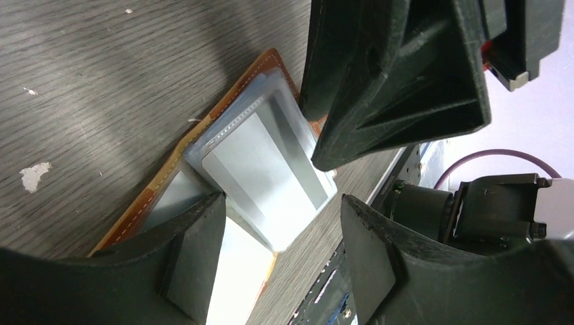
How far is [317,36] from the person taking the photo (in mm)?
126

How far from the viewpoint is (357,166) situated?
0.281m

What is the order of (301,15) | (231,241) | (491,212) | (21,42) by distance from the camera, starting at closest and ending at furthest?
(21,42) → (231,241) → (301,15) → (491,212)

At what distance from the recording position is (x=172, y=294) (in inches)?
3.18

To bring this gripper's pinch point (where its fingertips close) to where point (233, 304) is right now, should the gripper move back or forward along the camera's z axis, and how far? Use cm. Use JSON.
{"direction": "forward", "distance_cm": 2.0}

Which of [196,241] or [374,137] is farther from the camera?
[374,137]

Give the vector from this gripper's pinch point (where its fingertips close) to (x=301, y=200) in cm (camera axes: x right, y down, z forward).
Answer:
(1.2, 0.5, 3.3)

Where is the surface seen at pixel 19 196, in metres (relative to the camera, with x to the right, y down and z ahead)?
(-0.087, 0.010, 0.094)

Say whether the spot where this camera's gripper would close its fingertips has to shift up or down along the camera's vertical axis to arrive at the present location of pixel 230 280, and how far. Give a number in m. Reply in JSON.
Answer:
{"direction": "down", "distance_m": 0.048}

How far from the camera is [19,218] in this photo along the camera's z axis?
0.094m

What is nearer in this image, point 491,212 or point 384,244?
point 384,244

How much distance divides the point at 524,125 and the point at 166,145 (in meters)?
0.595

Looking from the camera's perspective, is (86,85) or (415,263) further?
(86,85)

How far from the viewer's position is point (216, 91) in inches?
5.75

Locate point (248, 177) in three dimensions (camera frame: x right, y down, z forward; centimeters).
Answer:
(-2.0, 0.7, 15.2)

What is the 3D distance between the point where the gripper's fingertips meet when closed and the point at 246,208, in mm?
22

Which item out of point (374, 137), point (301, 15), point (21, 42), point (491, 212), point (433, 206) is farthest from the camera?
point (433, 206)

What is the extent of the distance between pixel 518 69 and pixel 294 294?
201 mm

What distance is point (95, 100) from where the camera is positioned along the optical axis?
0.106 m

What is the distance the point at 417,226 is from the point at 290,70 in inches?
8.72

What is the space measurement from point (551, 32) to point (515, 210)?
213mm

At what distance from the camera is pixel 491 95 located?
0.503m

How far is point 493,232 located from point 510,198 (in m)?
0.038

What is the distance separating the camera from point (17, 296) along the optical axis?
0.038m

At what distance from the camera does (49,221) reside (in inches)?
3.97

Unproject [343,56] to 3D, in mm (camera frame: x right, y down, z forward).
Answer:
(26, -51, 137)

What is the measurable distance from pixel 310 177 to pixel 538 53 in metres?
0.119
